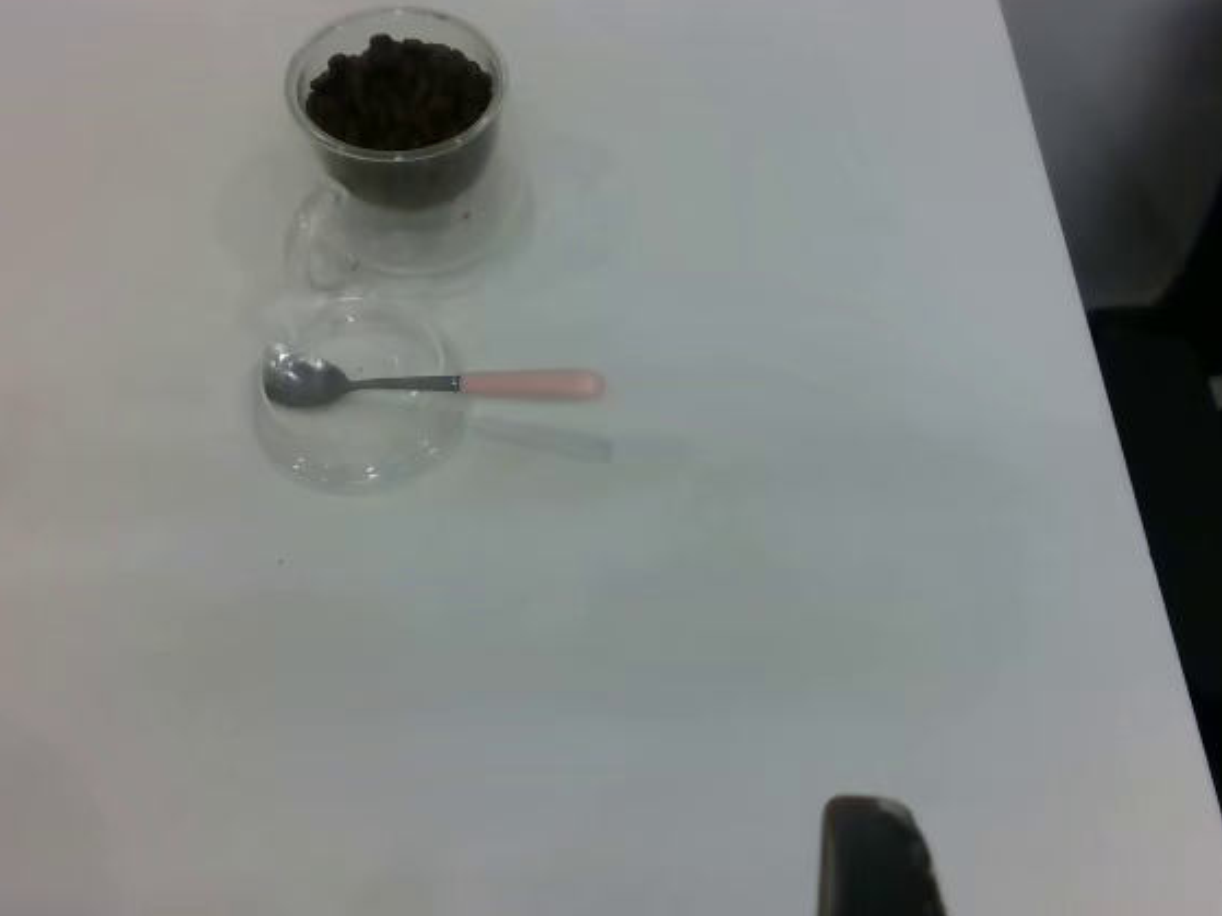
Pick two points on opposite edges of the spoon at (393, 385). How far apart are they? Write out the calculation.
Real size ≈ 13.4 cm
Opposite edges: (263, 378), (594, 397)
Size in pixels = √((594 - 263)² + (397 - 378)²) = 332 px
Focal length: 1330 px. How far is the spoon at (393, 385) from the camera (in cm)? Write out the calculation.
Distance = focal length × real size / size in pixels = 1330 × 13.4 / 332 = 53.7 cm
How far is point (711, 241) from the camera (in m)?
0.589
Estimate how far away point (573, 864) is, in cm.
45.7
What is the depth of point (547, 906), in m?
0.450
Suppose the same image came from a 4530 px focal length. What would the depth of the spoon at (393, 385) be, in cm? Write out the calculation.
Distance = focal length × real size / size in pixels = 4530 × 13.4 / 332 = 182.8 cm
